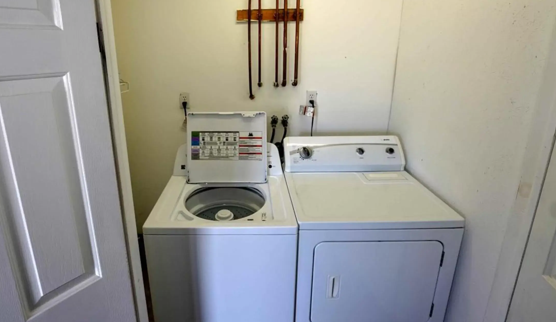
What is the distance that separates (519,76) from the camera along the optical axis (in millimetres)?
1185

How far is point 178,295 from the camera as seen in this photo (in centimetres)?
145

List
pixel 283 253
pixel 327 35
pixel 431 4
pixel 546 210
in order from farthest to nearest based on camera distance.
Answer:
pixel 327 35, pixel 431 4, pixel 283 253, pixel 546 210

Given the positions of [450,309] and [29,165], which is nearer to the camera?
[29,165]

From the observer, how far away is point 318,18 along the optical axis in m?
2.04

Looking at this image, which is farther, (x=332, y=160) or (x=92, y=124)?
(x=332, y=160)

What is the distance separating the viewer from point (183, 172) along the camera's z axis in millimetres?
1900

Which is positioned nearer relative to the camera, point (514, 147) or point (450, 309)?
point (514, 147)

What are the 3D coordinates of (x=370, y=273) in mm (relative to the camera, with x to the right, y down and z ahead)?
(397, 490, 1507)

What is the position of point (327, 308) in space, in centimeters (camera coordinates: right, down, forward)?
(22, 67, 156)

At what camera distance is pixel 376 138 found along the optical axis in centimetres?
206

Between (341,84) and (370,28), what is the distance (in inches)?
14.3

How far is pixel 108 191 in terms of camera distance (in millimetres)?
778

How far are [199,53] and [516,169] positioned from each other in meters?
1.68

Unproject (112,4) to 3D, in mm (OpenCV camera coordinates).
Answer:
(-987, -927, 1947)

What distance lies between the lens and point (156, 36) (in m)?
1.99

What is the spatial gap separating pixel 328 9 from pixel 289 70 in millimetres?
410

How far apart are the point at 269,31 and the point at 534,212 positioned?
1.57 meters

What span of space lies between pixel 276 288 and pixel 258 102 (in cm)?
117

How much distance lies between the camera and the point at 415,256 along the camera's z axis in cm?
149

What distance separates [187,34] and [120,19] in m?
0.40

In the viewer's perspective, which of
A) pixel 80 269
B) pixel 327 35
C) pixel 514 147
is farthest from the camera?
pixel 327 35

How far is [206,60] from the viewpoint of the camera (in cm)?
206
